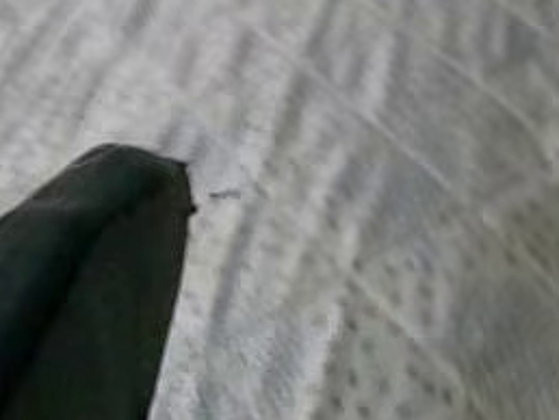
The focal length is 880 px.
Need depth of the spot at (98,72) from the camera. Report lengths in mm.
~689 mm.

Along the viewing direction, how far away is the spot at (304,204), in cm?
~58.0 cm.

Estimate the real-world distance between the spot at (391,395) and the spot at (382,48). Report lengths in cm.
~31.1 cm.

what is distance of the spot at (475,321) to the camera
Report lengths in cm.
~50.9 cm.

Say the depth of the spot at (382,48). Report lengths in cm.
~69.3 cm.

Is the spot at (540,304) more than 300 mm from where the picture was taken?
Yes.

